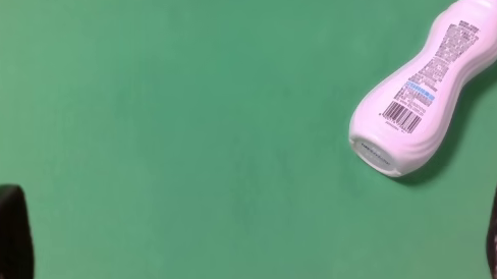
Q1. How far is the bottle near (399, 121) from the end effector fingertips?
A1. 23.1cm.

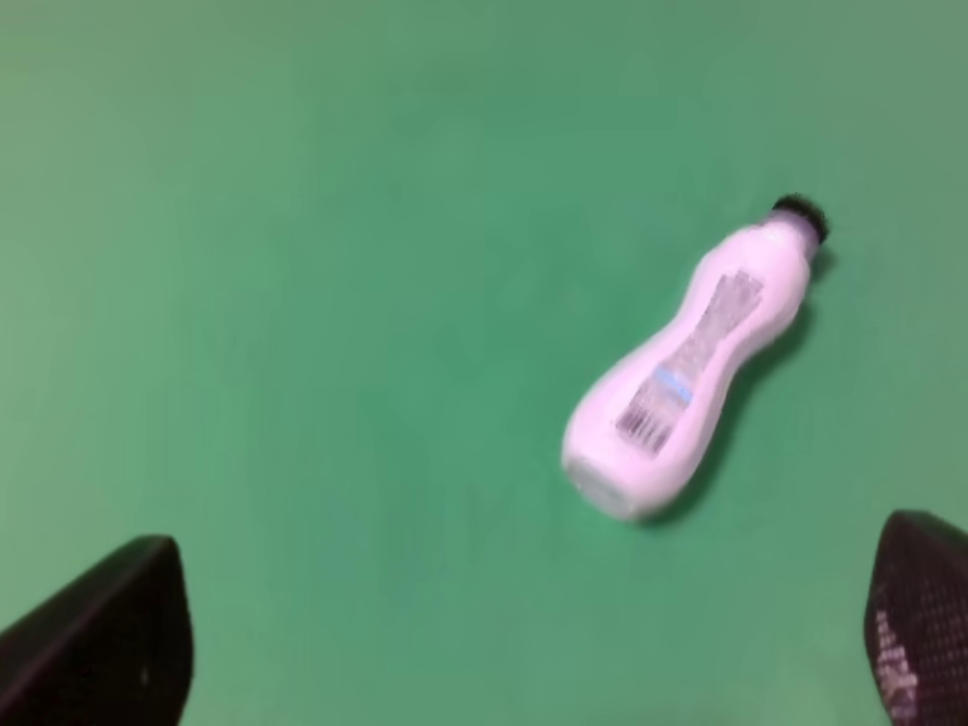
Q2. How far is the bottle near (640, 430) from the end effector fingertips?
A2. 20.5cm.

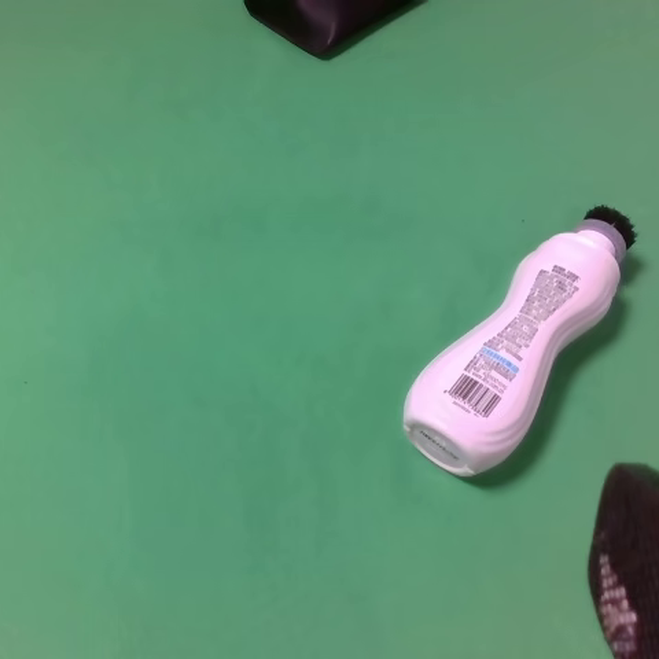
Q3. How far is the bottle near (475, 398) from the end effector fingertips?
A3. 23.2cm.

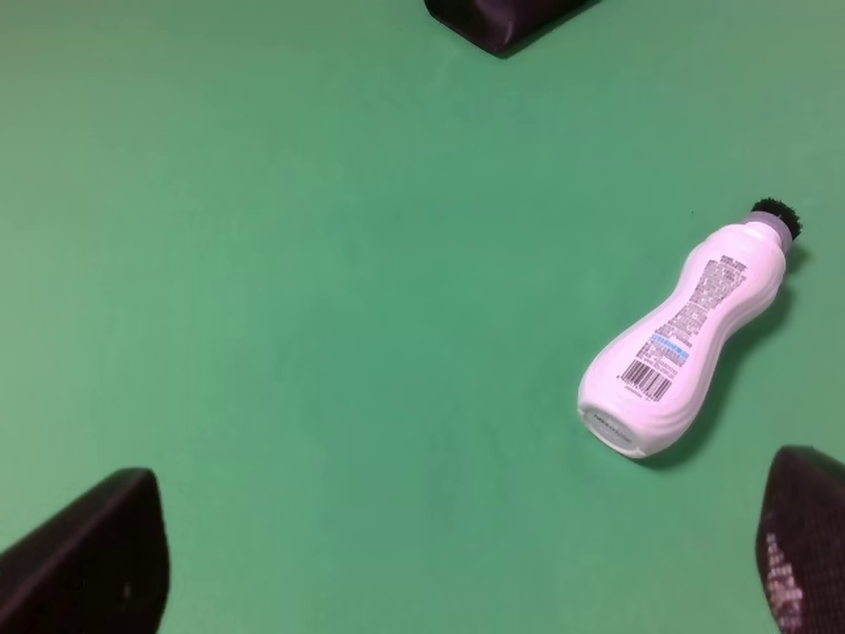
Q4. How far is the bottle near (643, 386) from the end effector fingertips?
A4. 23.1cm.

